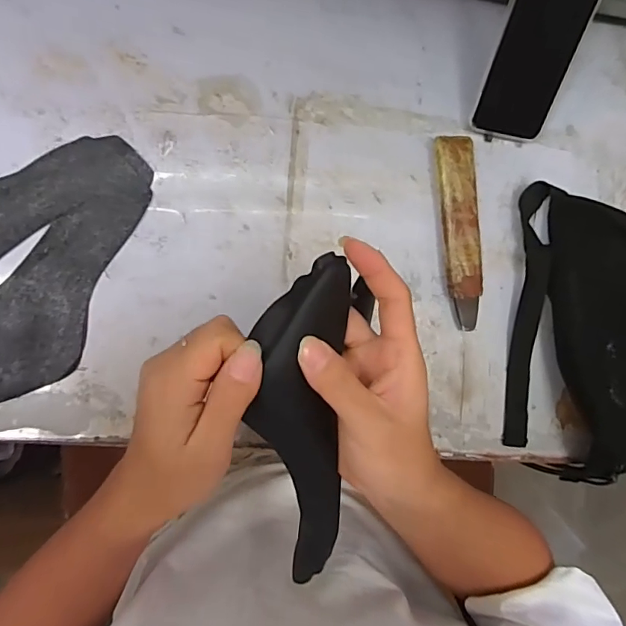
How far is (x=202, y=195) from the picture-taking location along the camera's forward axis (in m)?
0.44

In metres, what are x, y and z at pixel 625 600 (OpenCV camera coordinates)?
(0.536, 0.494, 0.810)

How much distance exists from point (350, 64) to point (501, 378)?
348 millimetres

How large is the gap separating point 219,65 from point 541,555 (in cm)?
52.9

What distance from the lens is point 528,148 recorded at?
0.49 m

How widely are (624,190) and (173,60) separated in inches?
18.85

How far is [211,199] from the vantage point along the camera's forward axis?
0.44 m

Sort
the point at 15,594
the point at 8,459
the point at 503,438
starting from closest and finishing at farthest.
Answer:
the point at 15,594 < the point at 503,438 < the point at 8,459

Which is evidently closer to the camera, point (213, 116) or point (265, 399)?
point (265, 399)

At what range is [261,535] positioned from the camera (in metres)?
0.44

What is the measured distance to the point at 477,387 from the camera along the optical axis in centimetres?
47.2

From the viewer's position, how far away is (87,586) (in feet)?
1.03

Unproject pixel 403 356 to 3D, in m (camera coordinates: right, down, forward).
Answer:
(0.055, 0.027, 0.288)

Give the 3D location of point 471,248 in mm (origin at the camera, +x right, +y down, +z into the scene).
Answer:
(155, -63, 461)

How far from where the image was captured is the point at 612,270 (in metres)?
0.43

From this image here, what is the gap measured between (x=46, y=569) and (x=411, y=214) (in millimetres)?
419

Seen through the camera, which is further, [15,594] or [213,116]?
[213,116]

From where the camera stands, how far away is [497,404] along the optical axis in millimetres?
475

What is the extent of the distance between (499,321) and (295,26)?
0.35 metres

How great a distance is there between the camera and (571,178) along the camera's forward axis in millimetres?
496

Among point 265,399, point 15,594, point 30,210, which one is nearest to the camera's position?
point 265,399

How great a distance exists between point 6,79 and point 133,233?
0.578ft

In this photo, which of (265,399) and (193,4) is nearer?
(265,399)
